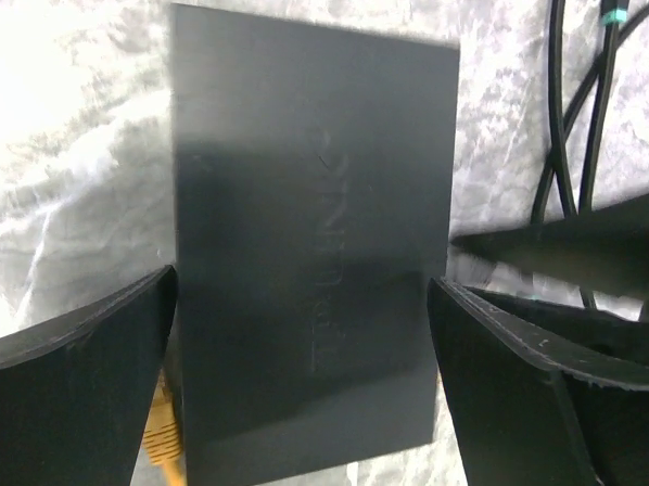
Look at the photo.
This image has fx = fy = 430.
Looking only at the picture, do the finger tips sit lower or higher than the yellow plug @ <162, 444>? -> higher
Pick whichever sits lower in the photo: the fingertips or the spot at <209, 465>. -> the spot at <209, 465>
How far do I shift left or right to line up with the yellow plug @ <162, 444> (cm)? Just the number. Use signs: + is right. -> -4.7
